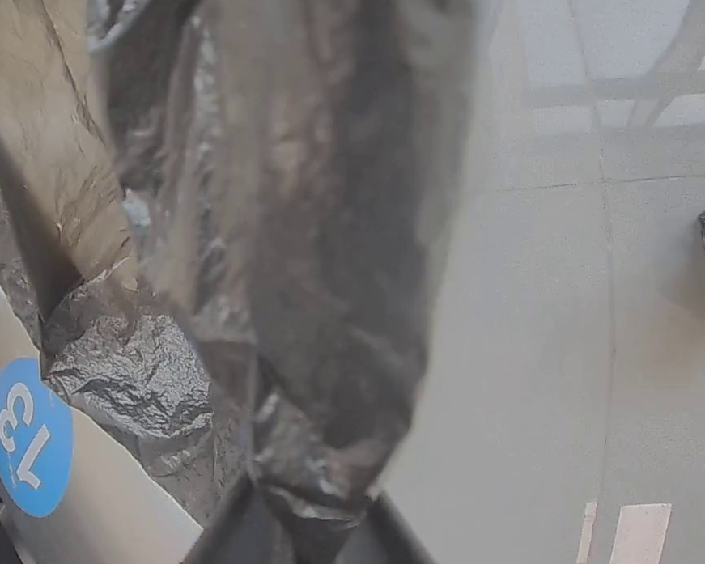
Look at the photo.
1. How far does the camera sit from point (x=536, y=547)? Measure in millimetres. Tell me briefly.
From the viewpoint of this photo, point (x=536, y=547) is 353 millimetres away.
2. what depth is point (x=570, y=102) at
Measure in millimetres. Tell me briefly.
The range from the camera to point (x=570, y=102) is 344 millimetres.
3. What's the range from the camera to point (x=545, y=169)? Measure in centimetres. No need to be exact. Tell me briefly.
The range from the camera to point (x=545, y=169) is 36 centimetres.
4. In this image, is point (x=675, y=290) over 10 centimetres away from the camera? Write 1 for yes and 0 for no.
1
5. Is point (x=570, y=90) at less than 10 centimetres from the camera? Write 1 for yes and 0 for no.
0
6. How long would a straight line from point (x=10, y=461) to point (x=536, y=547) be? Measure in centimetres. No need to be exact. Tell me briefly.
The 3D distance between point (x=10, y=461) and point (x=536, y=547) comes to 43 centimetres.
